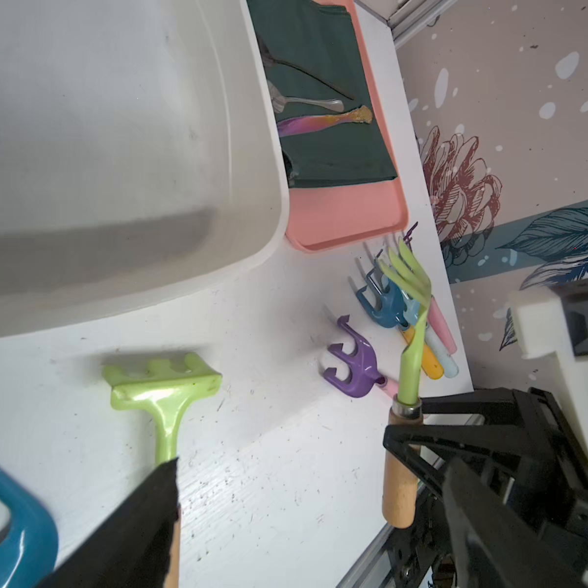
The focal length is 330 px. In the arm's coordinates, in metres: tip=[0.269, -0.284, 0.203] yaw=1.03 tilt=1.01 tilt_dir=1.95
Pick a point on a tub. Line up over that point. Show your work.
Tub: pixel (24, 128)
Where the gripper would land: (119, 423)
Gap right in the picture ≈ -0.082 m
Gap up in the picture ≈ 0.175 m
Picture right, in the arm's axes = (cos(yaw), sin(yaw)) = (cos(1.03), sin(1.03)) = (0.515, 0.857)
Picture up, in the arm's axes = (-sin(yaw), cos(yaw)) = (-0.857, 0.515)
Move = gap right · picture right + gap up · picture up = -0.082 · (0.515, 0.857) + 0.175 · (-0.857, 0.515) = (-0.192, 0.020) m
New position = tip + move = (0.269, -0.284) + (-0.192, 0.020) = (0.077, -0.264) m
Distance to move = √((-0.192)² + 0.020²) = 0.193 m
Lined up before moving (within 0.02 m)? 0.193 ≥ 0.02, so no
